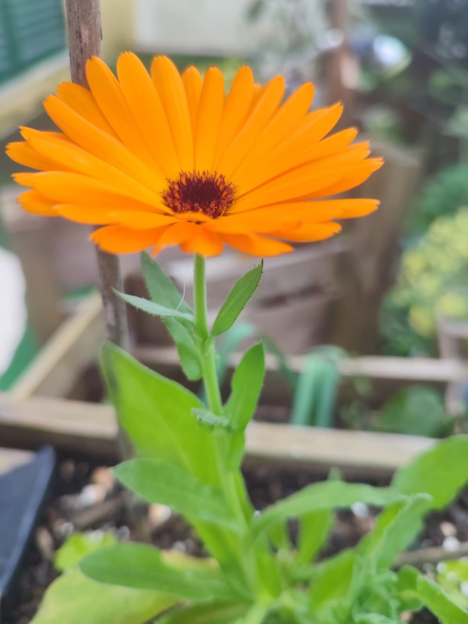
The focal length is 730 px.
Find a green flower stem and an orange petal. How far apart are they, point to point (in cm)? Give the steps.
Green flower stem: at (206, 338), depth ~ 13.9 cm
Orange petal: at (96, 170), depth ~ 12.2 cm
Offset across the image ~ 3.4 cm
Depth offset = 13.9 - 12.2 = 1.7 cm
Straight-line distance = sqrt(offset across the image**2 + depth offset**2) = sqrt(3.4**2 + 1.7**2) = 3.8 cm
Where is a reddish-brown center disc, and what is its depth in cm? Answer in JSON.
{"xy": [199, 194], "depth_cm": 14.3}
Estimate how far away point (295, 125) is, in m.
0.130
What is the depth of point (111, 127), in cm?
13.2
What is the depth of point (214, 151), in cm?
14.0
